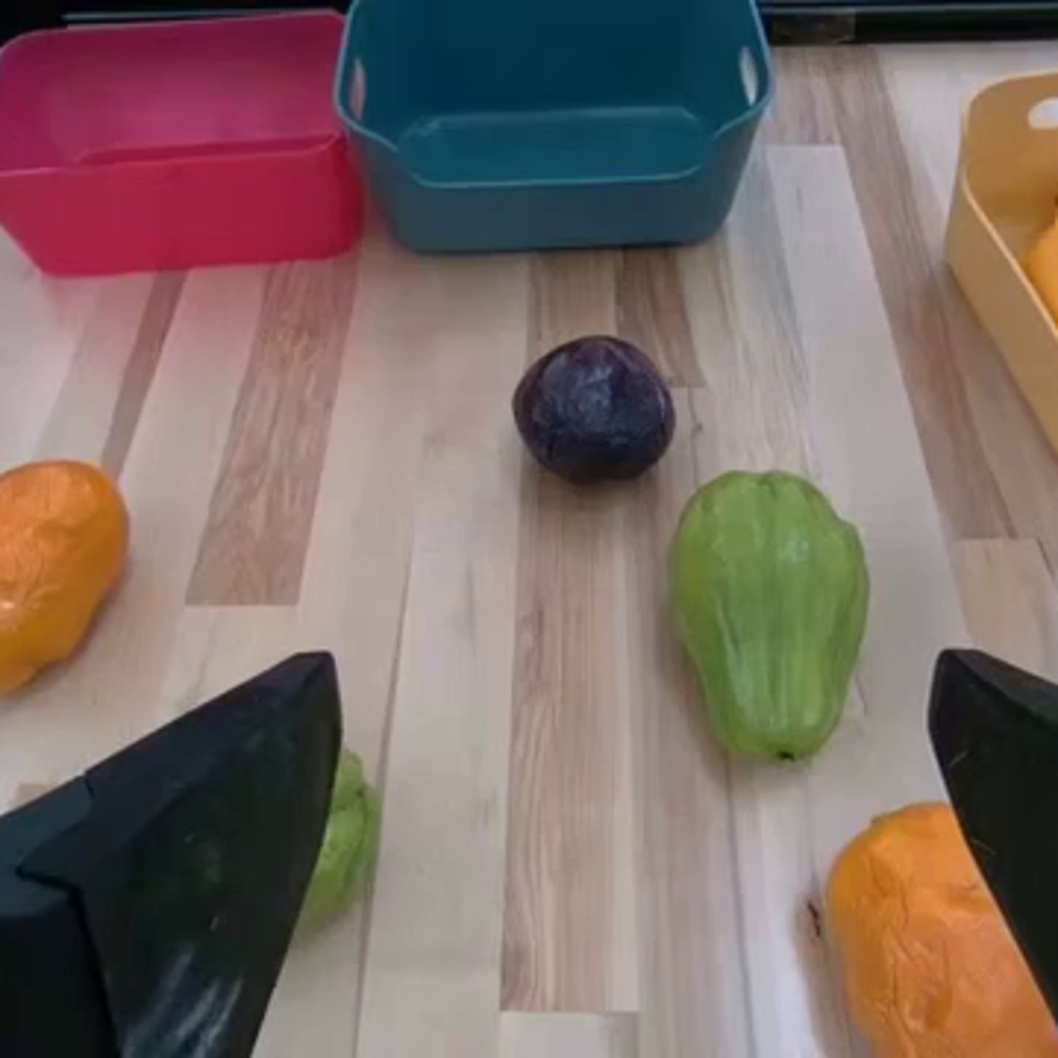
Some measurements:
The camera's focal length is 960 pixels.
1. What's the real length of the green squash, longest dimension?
101 mm
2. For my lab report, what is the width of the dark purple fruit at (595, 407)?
61 mm
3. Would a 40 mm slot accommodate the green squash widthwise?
no
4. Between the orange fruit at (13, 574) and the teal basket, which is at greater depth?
the teal basket
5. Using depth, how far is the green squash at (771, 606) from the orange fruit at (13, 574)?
262 mm
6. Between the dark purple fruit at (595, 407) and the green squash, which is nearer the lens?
the green squash
